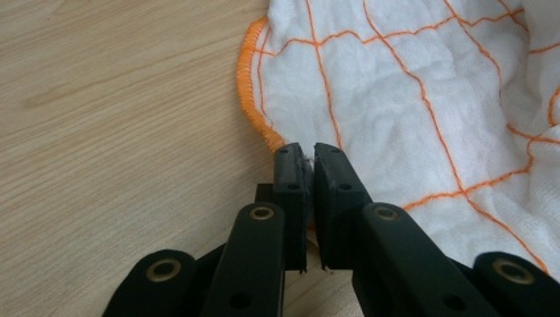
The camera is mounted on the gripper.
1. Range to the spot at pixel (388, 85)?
The z-distance from the camera to the spot at pixel (388, 85) is 5.3 in.
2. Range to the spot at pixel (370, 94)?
The z-distance from the camera to the spot at pixel (370, 94) is 5.1 in.
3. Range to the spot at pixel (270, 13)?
The z-distance from the camera to the spot at pixel (270, 13) is 6.2 in.
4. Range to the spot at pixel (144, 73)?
The z-distance from the camera to the spot at pixel (144, 73) is 5.6 in.
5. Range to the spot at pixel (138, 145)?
The z-distance from the camera to the spot at pixel (138, 145) is 4.9 in.
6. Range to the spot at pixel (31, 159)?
The z-distance from the camera to the spot at pixel (31, 159) is 4.8 in.
